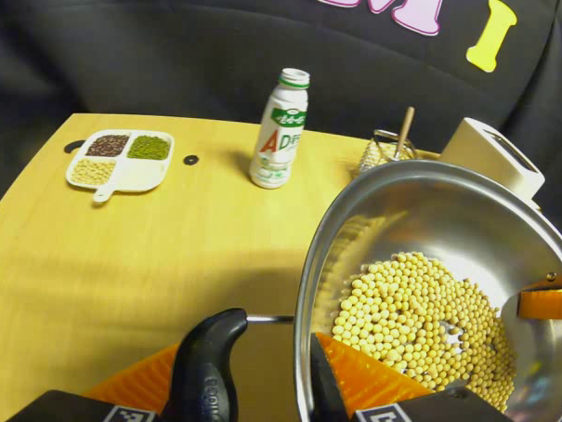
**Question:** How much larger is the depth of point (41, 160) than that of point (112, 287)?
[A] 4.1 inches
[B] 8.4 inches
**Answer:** A

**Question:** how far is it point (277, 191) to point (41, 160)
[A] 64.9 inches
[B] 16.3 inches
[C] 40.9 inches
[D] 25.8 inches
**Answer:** B

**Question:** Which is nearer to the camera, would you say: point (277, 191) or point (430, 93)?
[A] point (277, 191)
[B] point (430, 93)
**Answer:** A

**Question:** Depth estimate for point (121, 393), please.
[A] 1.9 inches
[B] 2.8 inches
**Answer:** B

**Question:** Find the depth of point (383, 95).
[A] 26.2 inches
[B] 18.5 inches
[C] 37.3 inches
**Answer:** A

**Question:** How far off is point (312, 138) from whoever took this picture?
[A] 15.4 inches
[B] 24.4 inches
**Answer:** B

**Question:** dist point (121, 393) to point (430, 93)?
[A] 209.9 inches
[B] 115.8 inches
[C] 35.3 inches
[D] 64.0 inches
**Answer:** C

